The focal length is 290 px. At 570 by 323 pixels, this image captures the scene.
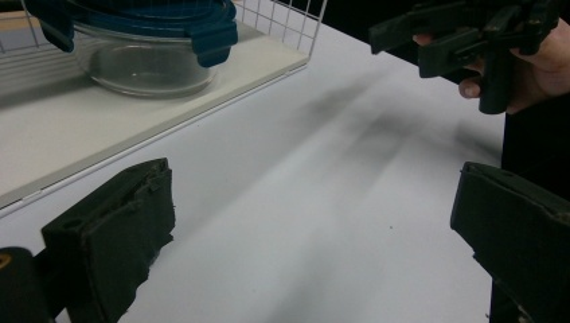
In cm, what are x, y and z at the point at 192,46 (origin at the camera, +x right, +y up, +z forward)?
(-7.0, 8.7, 22.1)

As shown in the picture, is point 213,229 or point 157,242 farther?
point 213,229

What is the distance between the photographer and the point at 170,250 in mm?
176

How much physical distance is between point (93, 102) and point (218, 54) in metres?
0.11

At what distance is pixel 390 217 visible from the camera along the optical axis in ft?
0.77

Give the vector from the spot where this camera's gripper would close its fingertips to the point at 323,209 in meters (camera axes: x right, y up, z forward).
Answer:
(0.020, -0.029, 0.113)

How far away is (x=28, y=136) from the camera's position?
0.20m

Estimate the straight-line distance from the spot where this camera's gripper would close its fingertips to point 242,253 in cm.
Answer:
9.5

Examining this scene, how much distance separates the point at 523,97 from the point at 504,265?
0.927 ft

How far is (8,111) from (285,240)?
0.22 m

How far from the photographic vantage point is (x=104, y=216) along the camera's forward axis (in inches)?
2.54

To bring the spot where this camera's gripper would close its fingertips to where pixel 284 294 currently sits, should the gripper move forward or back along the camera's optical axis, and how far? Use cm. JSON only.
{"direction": "forward", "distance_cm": 5.8}

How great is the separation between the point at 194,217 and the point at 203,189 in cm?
2.6

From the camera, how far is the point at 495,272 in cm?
7.2

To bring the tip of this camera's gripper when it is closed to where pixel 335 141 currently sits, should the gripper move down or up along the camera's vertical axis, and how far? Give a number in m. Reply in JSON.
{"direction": "up", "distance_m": 0.027}

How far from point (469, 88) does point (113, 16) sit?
0.31 metres

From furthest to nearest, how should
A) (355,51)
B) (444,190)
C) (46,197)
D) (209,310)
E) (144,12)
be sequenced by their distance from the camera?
(355,51) > (444,190) > (144,12) > (46,197) > (209,310)

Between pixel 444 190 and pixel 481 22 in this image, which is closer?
pixel 481 22

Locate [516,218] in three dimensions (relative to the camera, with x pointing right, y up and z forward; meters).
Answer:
(0.052, -0.013, 0.065)

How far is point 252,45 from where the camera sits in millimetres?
388

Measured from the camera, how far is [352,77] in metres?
0.42

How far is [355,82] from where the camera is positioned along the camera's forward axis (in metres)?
0.41

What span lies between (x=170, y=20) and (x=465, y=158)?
0.33m

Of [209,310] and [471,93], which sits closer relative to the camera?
[209,310]

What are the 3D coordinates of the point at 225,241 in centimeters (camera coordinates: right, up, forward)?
(-3.9, -5.1, 18.8)

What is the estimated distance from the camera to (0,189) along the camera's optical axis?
6.53 inches

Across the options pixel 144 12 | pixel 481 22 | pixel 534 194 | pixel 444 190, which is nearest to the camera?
pixel 534 194
